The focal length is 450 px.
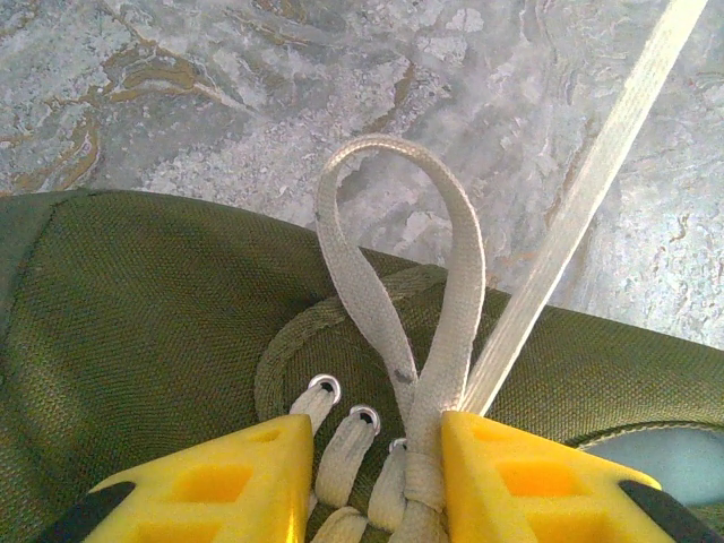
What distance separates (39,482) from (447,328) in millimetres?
90

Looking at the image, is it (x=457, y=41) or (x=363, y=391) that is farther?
(x=457, y=41)

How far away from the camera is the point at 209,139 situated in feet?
0.488

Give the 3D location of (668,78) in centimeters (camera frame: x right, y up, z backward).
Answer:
(13.1, 8.4, -19.1)

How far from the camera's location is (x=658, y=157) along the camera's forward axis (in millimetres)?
181

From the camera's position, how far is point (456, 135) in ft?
0.545

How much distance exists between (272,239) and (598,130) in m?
0.145

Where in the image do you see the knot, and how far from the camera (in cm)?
(424, 482), 8.4 cm

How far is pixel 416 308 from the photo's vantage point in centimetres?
10.3

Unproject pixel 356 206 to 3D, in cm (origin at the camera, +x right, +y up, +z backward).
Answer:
(-0.4, 2.3, -15.3)

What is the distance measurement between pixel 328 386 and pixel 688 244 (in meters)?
0.159

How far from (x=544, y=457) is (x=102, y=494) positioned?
6.6 cm

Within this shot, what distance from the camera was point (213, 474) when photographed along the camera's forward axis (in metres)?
0.071

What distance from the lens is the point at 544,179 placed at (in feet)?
0.553

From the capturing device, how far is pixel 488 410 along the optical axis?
98 millimetres

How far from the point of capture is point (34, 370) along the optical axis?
9.1 centimetres

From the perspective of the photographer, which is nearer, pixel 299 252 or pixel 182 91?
pixel 299 252

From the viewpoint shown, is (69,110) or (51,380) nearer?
(51,380)
